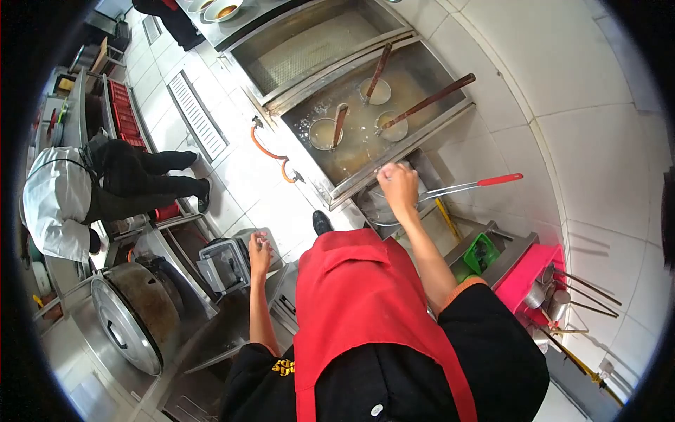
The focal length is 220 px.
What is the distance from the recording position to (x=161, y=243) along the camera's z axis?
0.797 metres

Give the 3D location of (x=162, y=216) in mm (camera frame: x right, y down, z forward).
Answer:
(-1205, -33, 1009)

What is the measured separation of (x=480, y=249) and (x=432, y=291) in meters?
0.730

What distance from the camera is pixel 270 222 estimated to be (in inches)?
57.35

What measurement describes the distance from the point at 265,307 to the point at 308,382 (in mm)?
321

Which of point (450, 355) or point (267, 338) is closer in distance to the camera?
point (450, 355)

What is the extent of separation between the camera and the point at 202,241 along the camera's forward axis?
1319mm

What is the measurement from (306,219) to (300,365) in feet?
4.449

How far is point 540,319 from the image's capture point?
619 millimetres

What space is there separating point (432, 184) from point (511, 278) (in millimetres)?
489

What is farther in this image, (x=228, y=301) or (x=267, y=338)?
(x=228, y=301)

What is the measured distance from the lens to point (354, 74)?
21.61 inches

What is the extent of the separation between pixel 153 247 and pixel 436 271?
1261 mm

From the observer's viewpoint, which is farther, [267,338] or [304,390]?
[267,338]

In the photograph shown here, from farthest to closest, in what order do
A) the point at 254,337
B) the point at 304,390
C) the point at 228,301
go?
1. the point at 228,301
2. the point at 254,337
3. the point at 304,390

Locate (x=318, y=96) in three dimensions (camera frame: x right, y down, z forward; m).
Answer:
(-0.091, -0.365, 0.554)

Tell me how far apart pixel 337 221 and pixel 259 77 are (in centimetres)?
104.9

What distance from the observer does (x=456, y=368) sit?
0.177m

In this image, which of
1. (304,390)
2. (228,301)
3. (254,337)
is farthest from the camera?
(228,301)

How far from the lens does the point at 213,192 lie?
135.5 centimetres

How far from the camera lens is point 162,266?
2.559 feet

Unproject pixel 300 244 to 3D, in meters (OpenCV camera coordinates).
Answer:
(-0.347, 0.165, 1.524)

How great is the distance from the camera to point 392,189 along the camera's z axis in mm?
476
